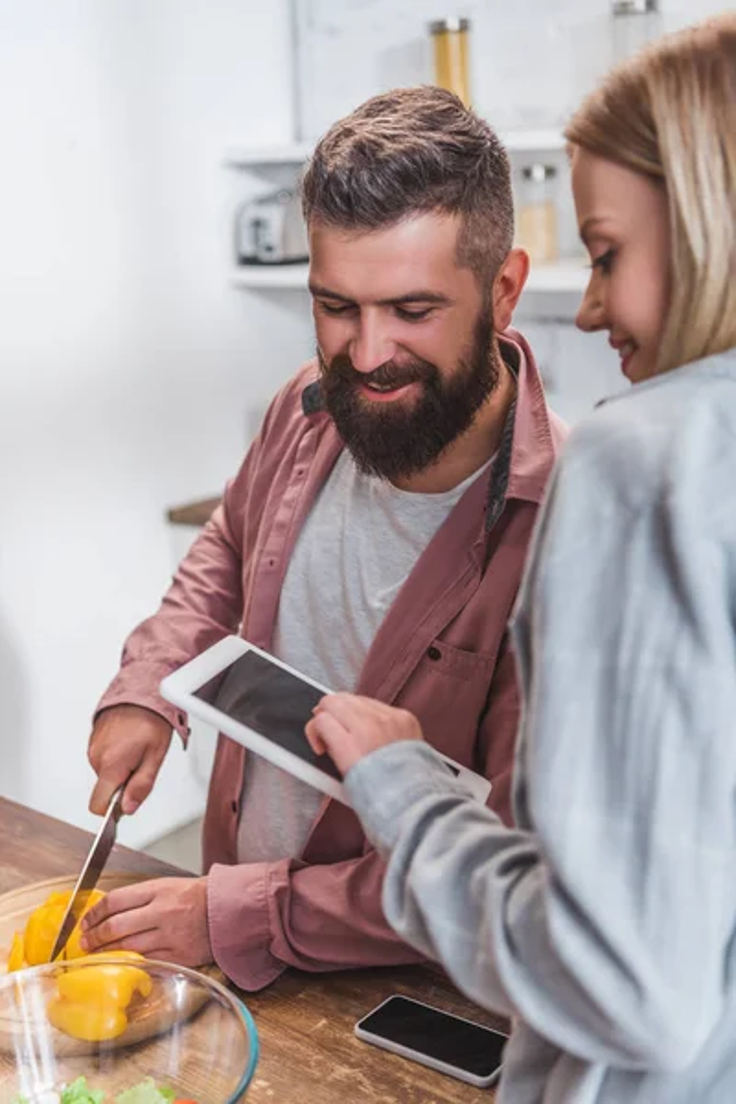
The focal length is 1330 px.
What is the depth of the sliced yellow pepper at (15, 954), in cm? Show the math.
Edges: (15, 932), (17, 971)
Physical size ≈ 3.7 cm
Size in pixels = sqrt((17 - 15)^2 + (971 - 932)^2) = 39 px
Distance from the camera = focal length * physical size / size in pixels = 1330 * 3.7 / 39 = 126.2 cm
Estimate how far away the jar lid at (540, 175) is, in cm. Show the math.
Edges: (520, 173), (556, 175)
Physical size ≈ 7.3 cm
Size in pixels = sqrt((556 - 520)^2 + (175 - 173)^2) = 36 px
Distance from the camera = focal length * physical size / size in pixels = 1330 * 7.3 / 36 = 269.7 cm
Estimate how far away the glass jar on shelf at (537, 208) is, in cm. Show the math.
Edges: (537, 163), (537, 264)
Physical size ≈ 21.3 cm
Size in pixels = 264 - 163 = 101 px
Distance from the camera = focal length * physical size / size in pixels = 1330 * 21.3 / 101 = 280.5 cm
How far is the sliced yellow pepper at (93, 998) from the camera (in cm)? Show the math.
Edges: (52, 993), (151, 992)
Physical size ≈ 8.3 cm
Size in pixels = sqrt((151 - 52)^2 + (993 - 992)^2) = 99 px
Distance from the camera = focal length * physical size / size in pixels = 1330 * 8.3 / 99 = 111.5 cm
